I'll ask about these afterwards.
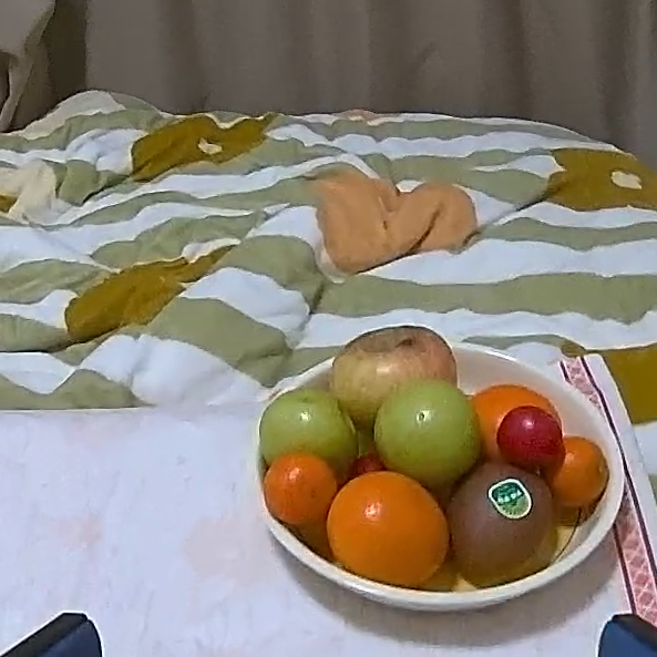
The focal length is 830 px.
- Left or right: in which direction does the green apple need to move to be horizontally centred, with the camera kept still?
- left
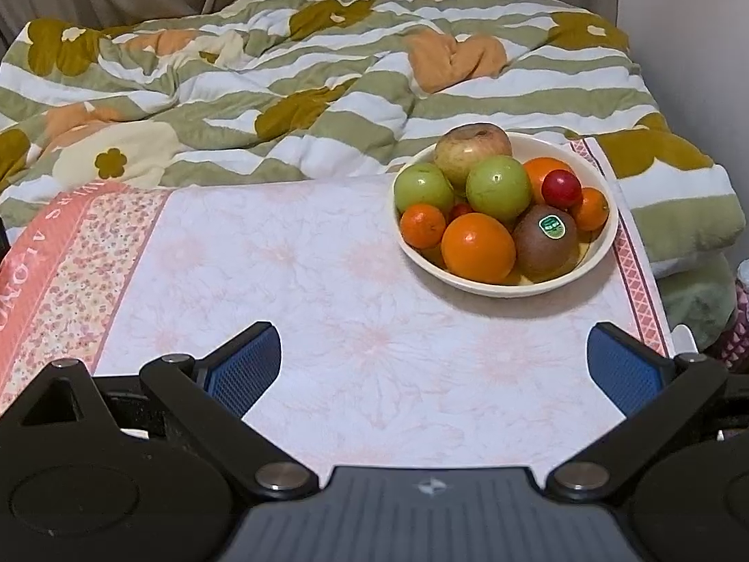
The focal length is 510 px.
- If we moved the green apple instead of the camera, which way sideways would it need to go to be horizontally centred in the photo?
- left
